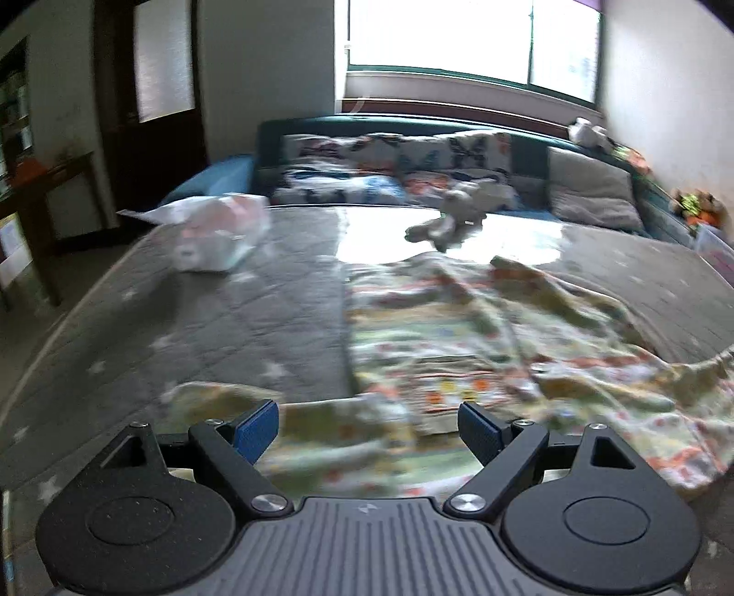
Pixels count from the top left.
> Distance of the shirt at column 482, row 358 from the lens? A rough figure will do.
About 11 in
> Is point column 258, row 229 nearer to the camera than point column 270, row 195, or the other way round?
Point column 258, row 229
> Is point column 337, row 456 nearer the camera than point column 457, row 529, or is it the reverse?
Point column 457, row 529
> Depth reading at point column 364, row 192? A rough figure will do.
About 56 in
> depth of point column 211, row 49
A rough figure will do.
About 51 in
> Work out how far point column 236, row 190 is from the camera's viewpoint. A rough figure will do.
About 53 in
